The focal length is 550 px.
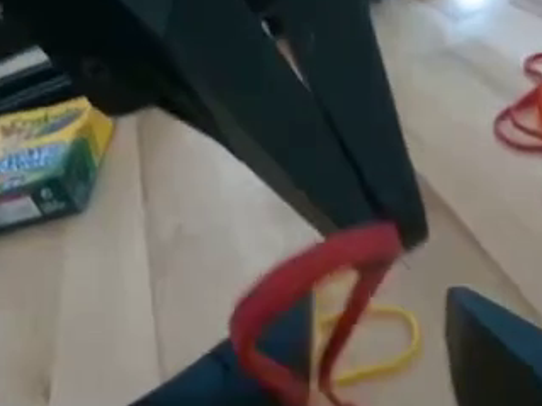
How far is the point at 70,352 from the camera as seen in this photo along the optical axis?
24.8 cm

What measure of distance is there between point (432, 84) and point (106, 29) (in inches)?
10.10

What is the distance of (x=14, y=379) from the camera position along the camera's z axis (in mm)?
246

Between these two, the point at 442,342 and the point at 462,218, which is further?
the point at 462,218

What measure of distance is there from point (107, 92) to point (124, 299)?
16.8cm

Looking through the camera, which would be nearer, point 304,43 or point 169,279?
point 304,43

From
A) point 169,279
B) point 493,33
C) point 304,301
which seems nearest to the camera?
point 304,301

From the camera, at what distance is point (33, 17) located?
9.5 centimetres

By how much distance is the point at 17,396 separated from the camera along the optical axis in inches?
9.37

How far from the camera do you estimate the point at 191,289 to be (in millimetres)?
253

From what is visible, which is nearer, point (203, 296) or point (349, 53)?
point (349, 53)

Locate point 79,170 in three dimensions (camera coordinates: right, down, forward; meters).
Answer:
(-0.112, -0.019, 0.343)

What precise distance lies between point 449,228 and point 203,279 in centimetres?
11.2

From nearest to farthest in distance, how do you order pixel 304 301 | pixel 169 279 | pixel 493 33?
pixel 304 301 < pixel 169 279 < pixel 493 33

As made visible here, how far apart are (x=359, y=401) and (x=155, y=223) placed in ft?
0.520

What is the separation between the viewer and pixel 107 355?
0.783ft

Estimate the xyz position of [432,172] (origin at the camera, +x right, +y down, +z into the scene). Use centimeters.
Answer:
(7.9, -1.5, 26.0)

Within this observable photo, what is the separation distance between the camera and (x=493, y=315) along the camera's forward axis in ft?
0.279

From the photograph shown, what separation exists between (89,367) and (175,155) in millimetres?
150

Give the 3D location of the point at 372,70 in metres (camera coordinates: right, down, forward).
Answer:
(0.013, -0.016, 0.067)

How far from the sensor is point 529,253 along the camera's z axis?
204 mm

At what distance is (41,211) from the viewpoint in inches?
13.03

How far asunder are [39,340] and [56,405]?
42mm
